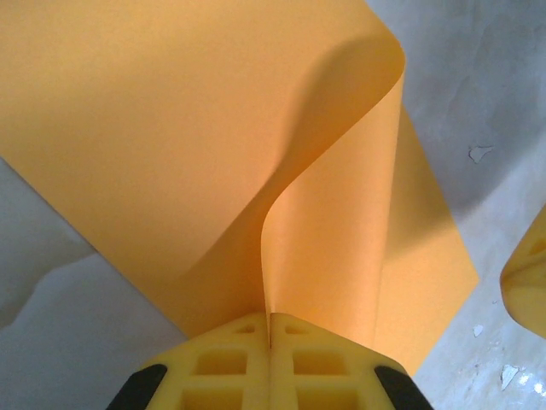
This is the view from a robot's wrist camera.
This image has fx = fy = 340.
Measured in 3D, the distance from the paper at column 171, row 154 to the point at column 356, row 340 is 8.0 cm.
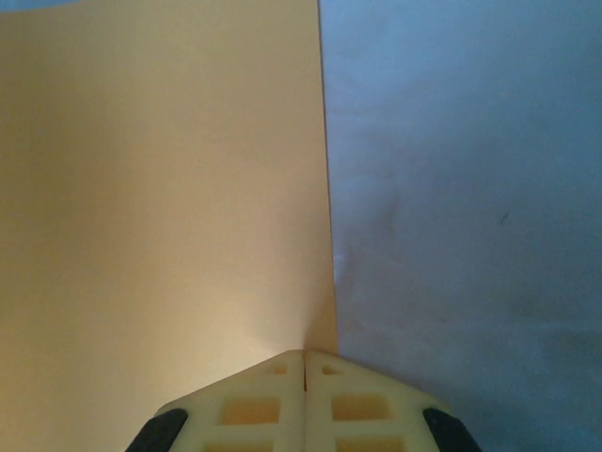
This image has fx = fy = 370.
Measured in 3D, the distance from the point at column 429, row 145 to the sheet at column 161, row 188 is 7.1 cm.
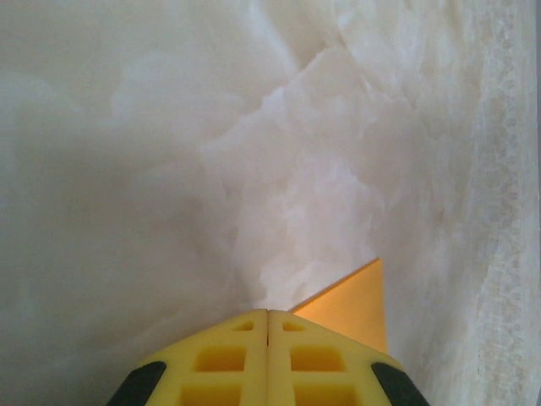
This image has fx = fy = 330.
Measured in 3D, the distance from the point at column 511, row 293 to the point at column 258, row 271 is 36.7 cm.
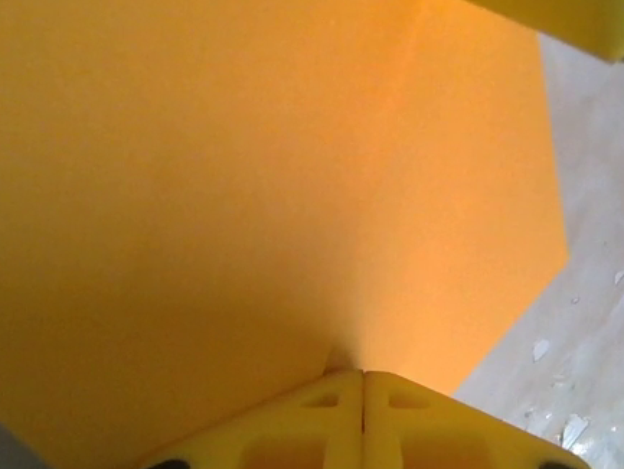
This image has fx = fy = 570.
Measured in 3D, the distance from the point at column 320, row 124 to the paper at column 196, row 163 is 1.8 cm.
